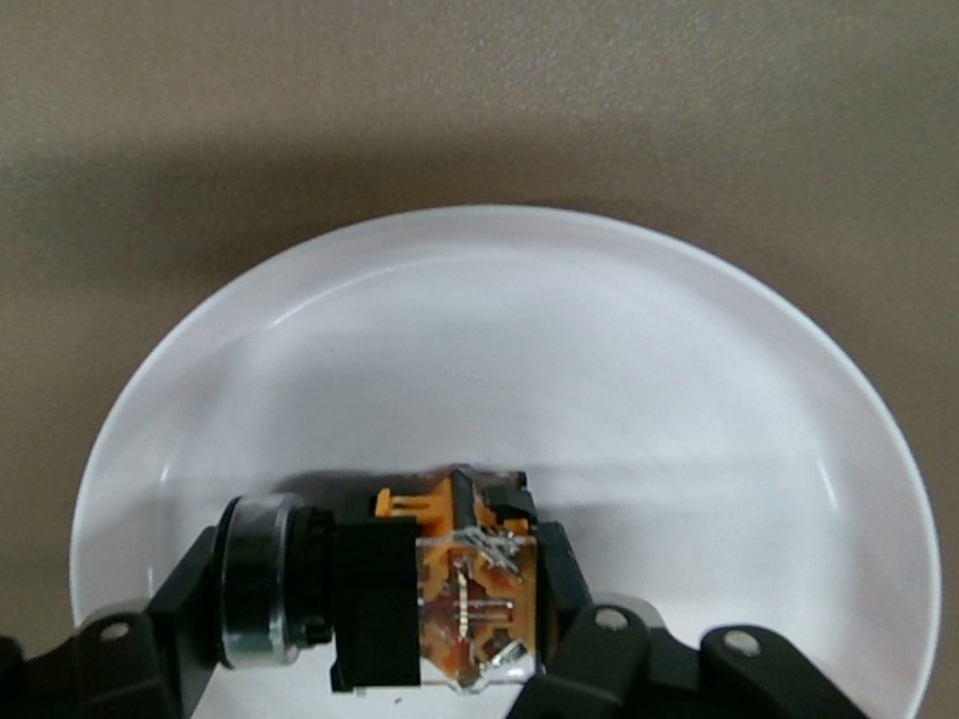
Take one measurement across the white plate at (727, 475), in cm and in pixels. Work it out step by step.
Physical size ≈ 16.4 cm
Opposite edges: (123, 392), (924, 488)
Size in the image = √((924 − 123)² + (488 − 392)²) = 807 px
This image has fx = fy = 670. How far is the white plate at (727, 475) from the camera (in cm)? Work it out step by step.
Depth = focal length × physical size ÷ size in the image = 670 × 16.4 ÷ 807 = 13.6 cm
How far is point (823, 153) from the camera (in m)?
0.137
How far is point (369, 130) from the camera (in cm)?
14.1
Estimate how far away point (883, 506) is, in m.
0.142
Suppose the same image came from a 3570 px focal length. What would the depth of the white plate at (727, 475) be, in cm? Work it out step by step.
Depth = focal length × physical size ÷ size in the image = 3570 × 16.4 ÷ 807 = 72.6 cm
